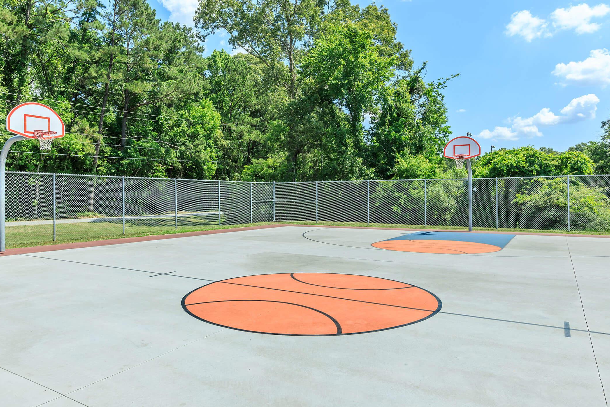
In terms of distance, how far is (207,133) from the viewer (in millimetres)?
31067

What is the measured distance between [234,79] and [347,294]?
1283 inches

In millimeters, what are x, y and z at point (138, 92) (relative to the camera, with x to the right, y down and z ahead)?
(-11909, -7924, 26555)

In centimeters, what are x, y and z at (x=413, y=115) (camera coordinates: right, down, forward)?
(593, -482, 2092)

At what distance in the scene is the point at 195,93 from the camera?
30044 millimetres

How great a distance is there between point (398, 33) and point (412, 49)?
5.66 feet

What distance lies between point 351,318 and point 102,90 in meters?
31.1

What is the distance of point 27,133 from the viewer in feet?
32.0

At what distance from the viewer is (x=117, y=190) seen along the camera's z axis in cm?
2563

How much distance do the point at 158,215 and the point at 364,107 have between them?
12.8 meters

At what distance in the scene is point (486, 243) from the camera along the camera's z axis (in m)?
11.0

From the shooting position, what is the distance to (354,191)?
62.4ft

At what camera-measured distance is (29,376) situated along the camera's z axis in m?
2.73

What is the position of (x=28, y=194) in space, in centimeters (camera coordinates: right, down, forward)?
(-1822, -62, 2425)

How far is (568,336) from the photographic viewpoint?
3.61m

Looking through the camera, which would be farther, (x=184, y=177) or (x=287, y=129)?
(x=184, y=177)

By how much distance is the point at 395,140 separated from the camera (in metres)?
20.6

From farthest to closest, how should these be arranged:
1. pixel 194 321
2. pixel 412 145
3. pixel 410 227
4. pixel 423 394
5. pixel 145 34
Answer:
pixel 145 34 > pixel 412 145 > pixel 410 227 > pixel 194 321 > pixel 423 394

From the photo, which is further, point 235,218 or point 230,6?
point 230,6

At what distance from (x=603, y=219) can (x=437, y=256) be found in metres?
9.56

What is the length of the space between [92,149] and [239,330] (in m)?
26.4

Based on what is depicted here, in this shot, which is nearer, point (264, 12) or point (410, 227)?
point (410, 227)

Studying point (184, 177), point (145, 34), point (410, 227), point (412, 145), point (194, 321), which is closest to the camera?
point (194, 321)
